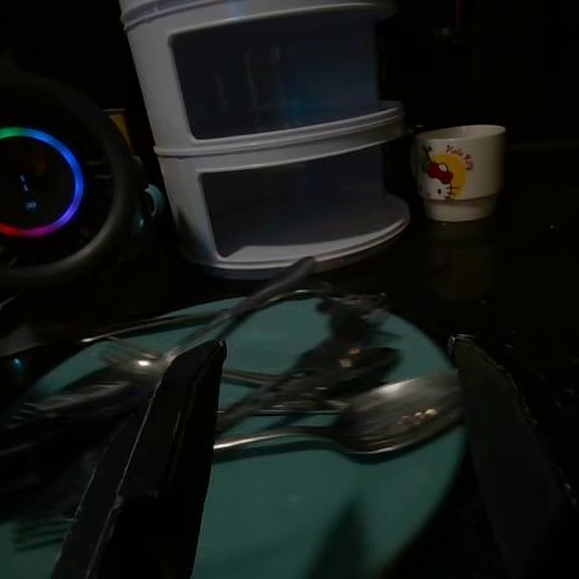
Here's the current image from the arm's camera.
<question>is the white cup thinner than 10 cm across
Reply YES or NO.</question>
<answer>YES</answer>
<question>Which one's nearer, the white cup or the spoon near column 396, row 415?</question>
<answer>the spoon</answer>
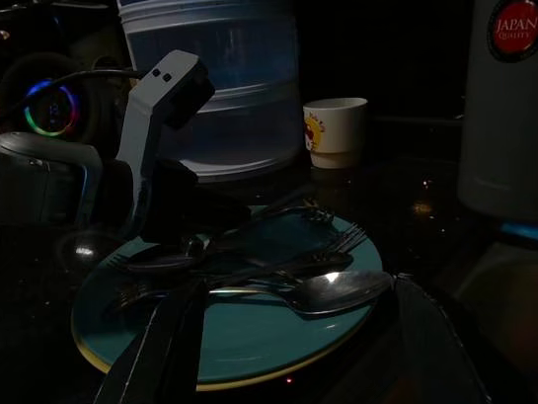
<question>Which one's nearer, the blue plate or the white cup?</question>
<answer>the blue plate</answer>
